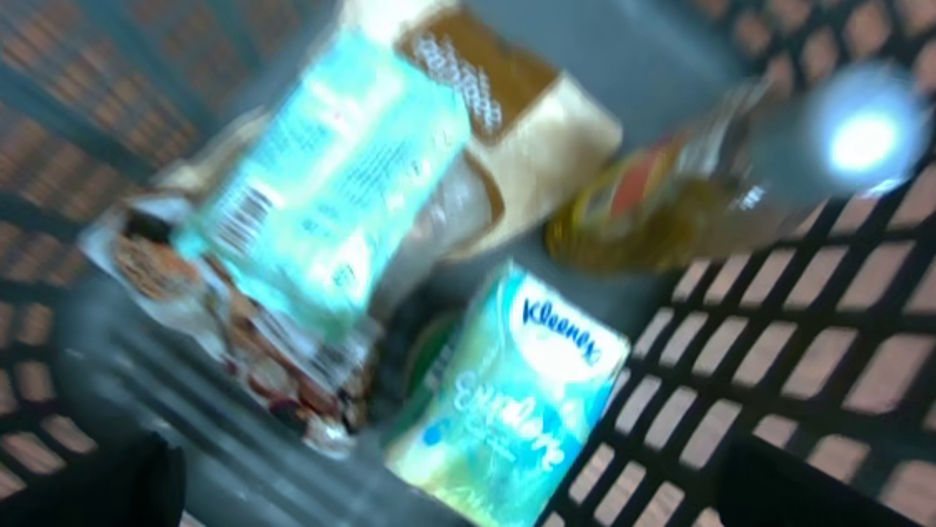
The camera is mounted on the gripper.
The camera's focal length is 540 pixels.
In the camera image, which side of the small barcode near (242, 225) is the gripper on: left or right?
Right.
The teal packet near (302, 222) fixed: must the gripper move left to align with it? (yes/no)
Yes.
